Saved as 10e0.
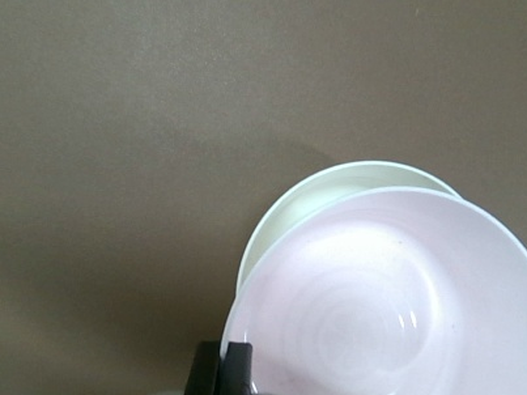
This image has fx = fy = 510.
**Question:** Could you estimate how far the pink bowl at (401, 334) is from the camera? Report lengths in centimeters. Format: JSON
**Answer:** {"result_cm": 20.7}

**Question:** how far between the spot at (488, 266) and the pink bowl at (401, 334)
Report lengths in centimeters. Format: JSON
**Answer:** {"result_cm": 4.9}

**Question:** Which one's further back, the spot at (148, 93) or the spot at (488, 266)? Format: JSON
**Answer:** {"result": "spot at (148, 93)"}

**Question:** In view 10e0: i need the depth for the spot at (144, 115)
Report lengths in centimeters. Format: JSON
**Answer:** {"result_cm": 24.8}

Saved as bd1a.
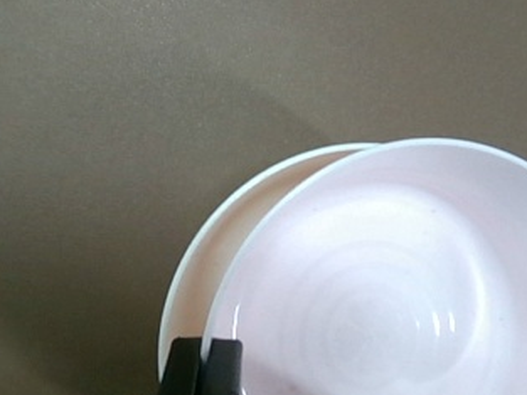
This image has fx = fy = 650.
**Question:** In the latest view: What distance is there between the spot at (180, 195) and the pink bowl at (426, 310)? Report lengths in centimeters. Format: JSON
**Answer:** {"result_cm": 8.8}

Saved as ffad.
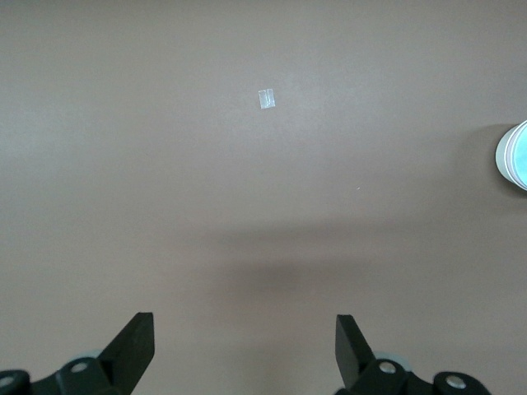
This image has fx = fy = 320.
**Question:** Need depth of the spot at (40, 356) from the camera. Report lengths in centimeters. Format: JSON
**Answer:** {"result_cm": 67.0}

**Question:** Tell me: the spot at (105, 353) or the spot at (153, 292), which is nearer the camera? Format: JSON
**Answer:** {"result": "spot at (105, 353)"}

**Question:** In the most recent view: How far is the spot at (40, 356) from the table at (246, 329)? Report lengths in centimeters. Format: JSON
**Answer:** {"result_cm": 45.2}

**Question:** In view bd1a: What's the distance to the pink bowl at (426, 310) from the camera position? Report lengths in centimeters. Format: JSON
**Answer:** {"result_cm": 20.6}

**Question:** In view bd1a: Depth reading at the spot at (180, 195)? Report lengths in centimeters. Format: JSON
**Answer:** {"result_cm": 22.5}

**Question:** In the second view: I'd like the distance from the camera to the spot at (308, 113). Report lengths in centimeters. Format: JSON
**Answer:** {"result_cm": 22.8}

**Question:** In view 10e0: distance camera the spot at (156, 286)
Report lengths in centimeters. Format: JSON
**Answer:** {"result_cm": 25.6}

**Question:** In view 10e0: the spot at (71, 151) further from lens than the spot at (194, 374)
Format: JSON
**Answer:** {"result": true}

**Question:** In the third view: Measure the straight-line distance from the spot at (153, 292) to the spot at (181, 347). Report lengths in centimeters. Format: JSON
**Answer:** {"result_cm": 12.3}

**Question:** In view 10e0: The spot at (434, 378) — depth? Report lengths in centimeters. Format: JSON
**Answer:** {"result_cm": 20.0}

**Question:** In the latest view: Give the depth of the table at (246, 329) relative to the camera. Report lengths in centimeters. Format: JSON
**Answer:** {"result_cm": 60.7}

